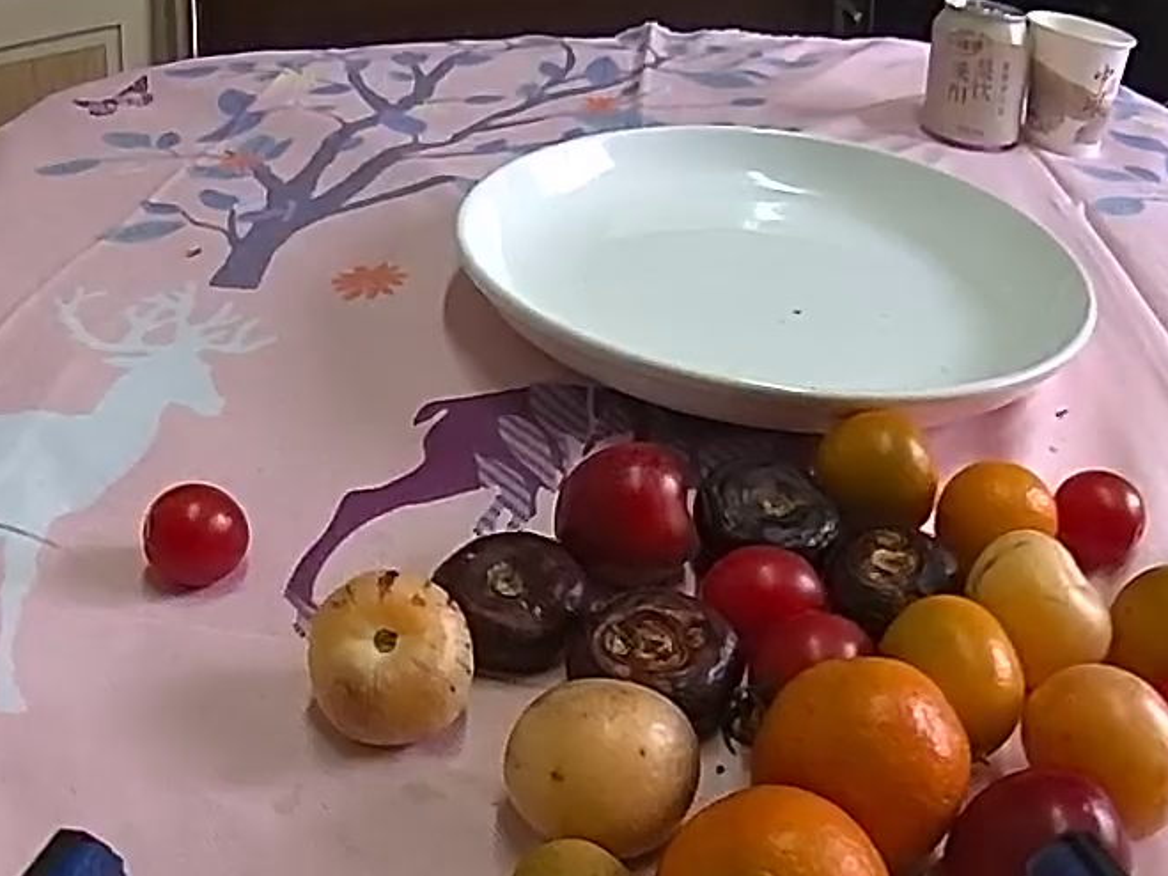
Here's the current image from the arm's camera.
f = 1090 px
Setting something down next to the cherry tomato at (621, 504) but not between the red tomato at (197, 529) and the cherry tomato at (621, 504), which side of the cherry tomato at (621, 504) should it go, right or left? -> right
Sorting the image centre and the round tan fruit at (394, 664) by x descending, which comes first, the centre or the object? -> the centre
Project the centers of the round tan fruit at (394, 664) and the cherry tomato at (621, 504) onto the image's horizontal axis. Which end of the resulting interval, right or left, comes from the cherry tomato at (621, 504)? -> right
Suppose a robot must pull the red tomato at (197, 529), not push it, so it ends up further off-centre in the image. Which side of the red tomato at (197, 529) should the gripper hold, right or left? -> left
